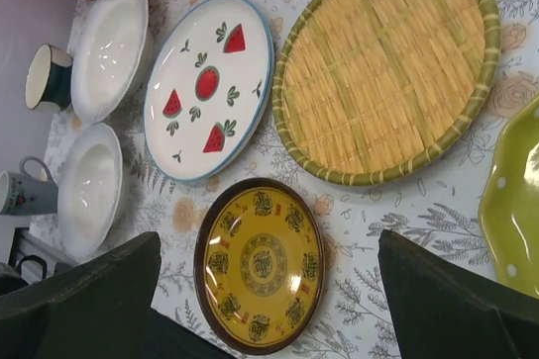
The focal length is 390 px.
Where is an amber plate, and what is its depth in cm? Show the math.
Position in the image: (260, 269)
Edges: (259, 178), (259, 354)
Apparent size = 354 - 178 = 176 px
Physical size ≈ 14.9 cm
Distance = focal length · physical size / apparent size = 390 · 14.9 / 176 = 33.0 cm
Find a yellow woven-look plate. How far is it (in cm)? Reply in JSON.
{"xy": [387, 61], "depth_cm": 29.1}
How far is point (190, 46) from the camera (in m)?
0.46
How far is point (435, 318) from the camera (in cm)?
9.8
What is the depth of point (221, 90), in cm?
41.2
